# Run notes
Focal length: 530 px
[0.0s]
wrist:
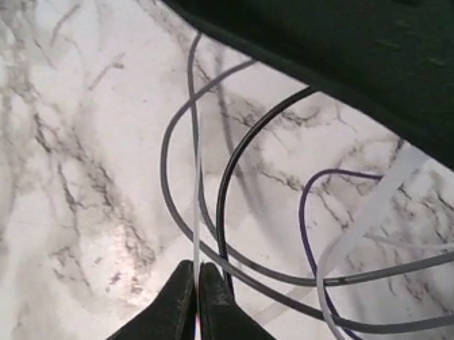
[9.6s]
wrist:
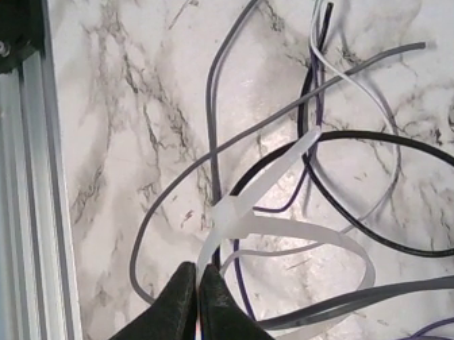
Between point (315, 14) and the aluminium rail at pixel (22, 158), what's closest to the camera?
point (315, 14)
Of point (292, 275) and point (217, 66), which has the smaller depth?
point (292, 275)
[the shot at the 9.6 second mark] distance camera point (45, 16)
41 cm
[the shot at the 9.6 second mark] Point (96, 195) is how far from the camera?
34 cm
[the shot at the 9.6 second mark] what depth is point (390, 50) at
24 cm
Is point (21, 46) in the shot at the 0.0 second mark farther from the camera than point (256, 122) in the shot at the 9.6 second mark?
yep
